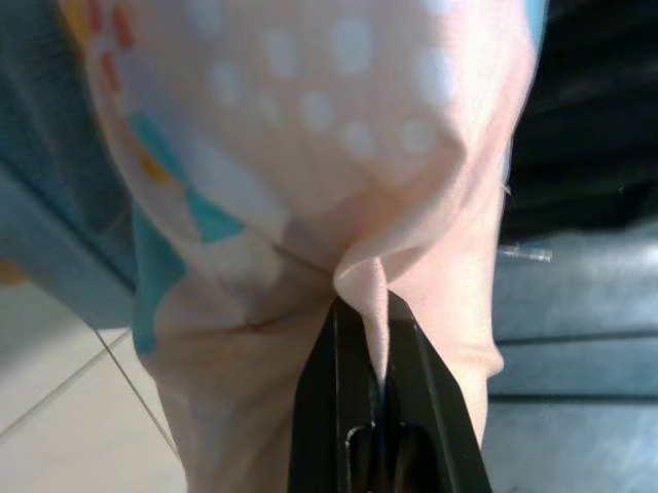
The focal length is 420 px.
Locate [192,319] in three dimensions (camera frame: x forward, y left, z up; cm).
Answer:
(10.3, 3.4, -2.1)

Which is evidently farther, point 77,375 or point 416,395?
point 77,375

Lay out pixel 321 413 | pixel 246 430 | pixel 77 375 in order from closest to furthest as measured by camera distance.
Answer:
pixel 321 413, pixel 246 430, pixel 77 375

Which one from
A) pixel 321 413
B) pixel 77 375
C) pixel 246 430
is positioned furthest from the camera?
pixel 77 375

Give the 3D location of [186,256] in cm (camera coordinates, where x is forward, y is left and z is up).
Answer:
(9.6, 3.3, -0.5)

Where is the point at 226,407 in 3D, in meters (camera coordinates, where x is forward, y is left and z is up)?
(0.101, 0.025, -0.041)

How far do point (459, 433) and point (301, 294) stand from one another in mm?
47

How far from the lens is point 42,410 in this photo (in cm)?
55.7

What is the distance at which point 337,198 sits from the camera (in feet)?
0.270

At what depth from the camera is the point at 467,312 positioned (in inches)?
5.10

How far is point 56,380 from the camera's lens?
0.578 metres

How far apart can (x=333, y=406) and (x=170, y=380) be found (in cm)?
5.9

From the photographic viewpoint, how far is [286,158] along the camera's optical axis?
78 mm

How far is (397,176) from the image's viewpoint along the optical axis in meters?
0.076

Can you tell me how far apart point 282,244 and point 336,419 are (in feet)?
0.128

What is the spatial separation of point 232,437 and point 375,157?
0.073 meters

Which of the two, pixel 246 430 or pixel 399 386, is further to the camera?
pixel 246 430

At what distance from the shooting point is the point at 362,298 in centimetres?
7.8

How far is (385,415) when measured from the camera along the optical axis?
7.1 centimetres

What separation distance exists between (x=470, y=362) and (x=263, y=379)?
6.9 cm

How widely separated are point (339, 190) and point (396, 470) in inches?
1.97

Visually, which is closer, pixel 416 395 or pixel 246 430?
pixel 416 395

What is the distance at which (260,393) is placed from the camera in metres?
0.098
